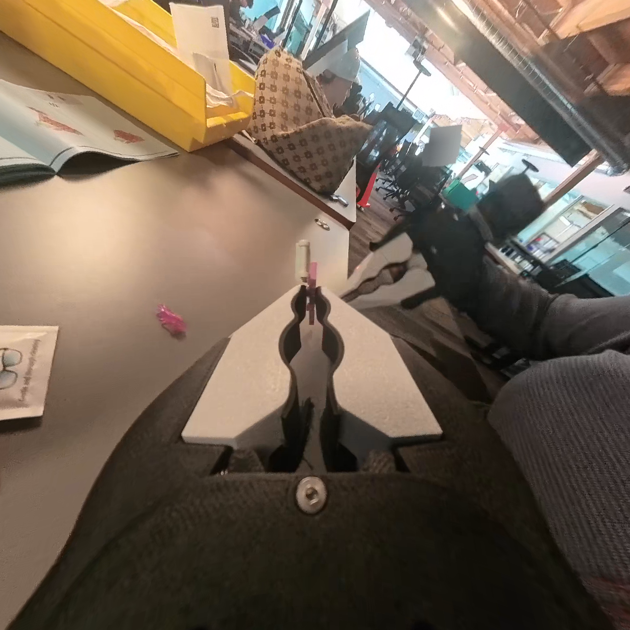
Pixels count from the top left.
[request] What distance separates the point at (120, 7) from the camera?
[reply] ~17.1 inches
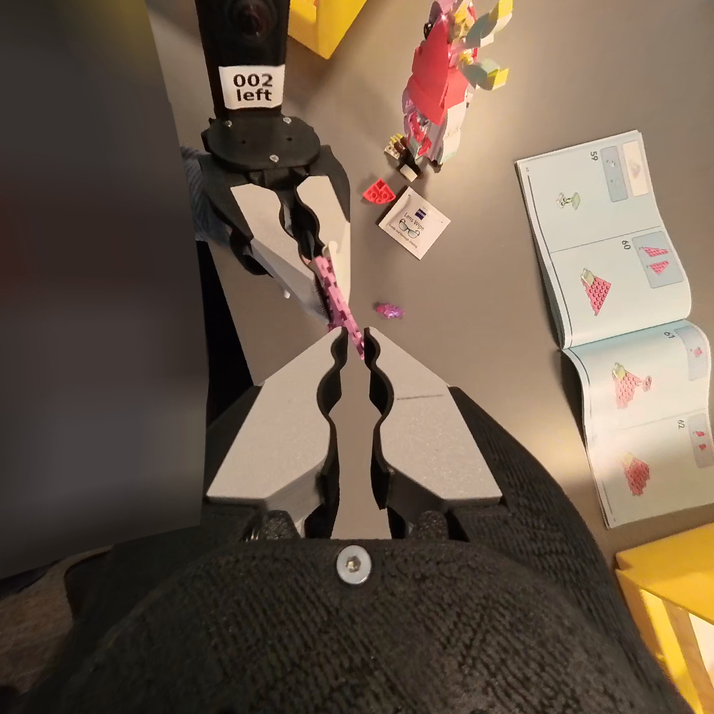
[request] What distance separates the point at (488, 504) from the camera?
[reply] ~2.5 inches
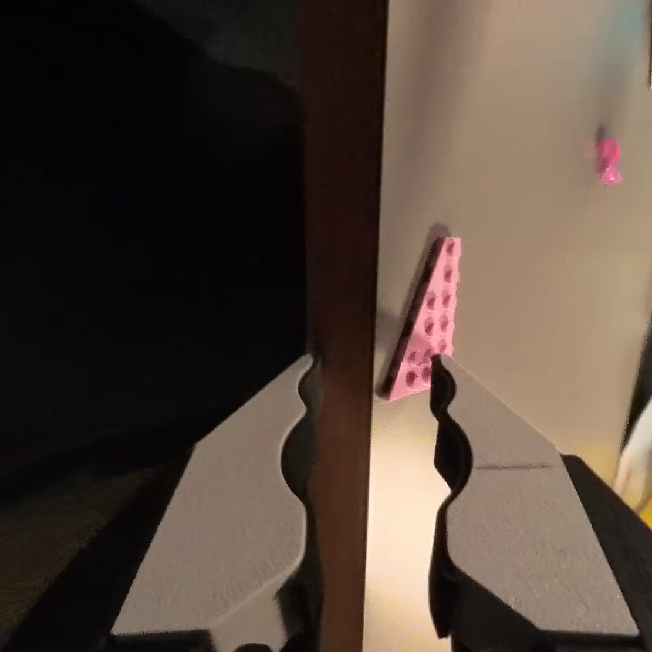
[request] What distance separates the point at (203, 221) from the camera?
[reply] ~7.5 inches
